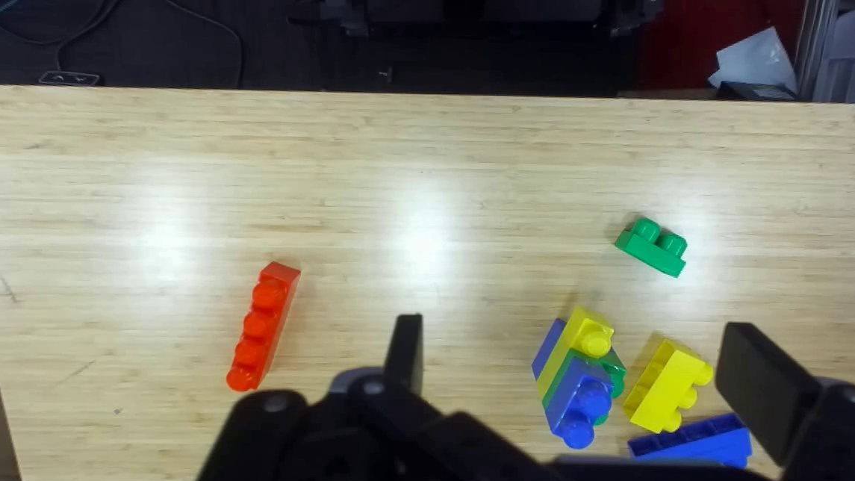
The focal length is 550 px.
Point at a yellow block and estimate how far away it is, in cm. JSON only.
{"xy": [667, 389], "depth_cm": 58.2}
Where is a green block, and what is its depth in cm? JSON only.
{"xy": [650, 250], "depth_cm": 53.5}
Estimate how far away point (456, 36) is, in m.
1.510
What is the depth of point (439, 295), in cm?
57.9
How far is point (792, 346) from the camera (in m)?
0.609
